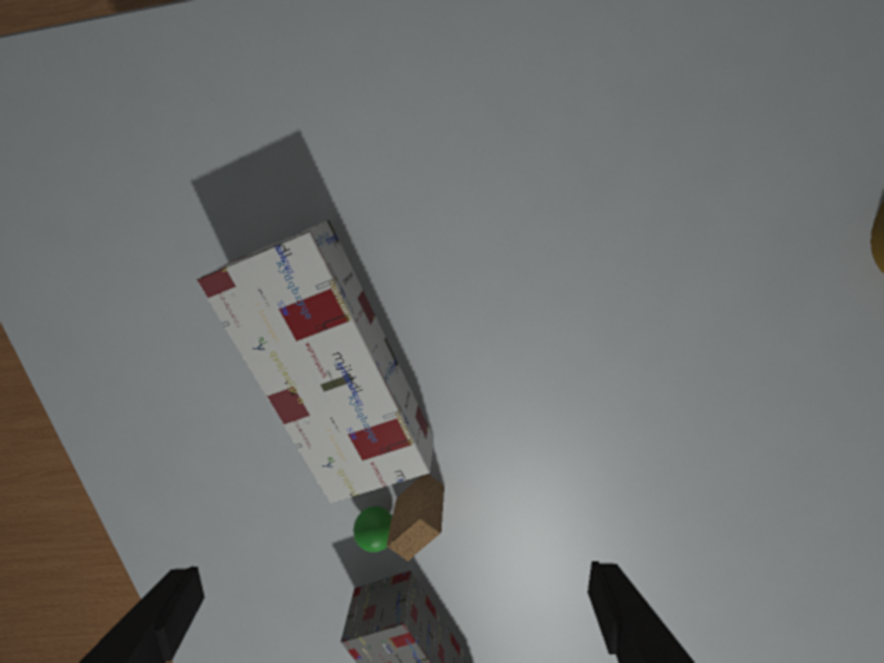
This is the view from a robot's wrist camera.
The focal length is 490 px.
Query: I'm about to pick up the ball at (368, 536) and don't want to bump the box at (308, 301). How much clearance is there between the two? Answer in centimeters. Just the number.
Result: 3.9
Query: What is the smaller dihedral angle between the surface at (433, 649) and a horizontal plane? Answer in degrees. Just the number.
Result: 90
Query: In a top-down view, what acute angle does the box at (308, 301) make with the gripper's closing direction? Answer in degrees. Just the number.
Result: 68
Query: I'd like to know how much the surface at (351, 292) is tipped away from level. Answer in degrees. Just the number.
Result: 90
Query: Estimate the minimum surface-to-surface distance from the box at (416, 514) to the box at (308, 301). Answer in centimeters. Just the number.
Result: 2.9
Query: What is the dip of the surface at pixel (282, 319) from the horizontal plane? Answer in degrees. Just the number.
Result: 0
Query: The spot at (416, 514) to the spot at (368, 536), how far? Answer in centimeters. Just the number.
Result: 5.8
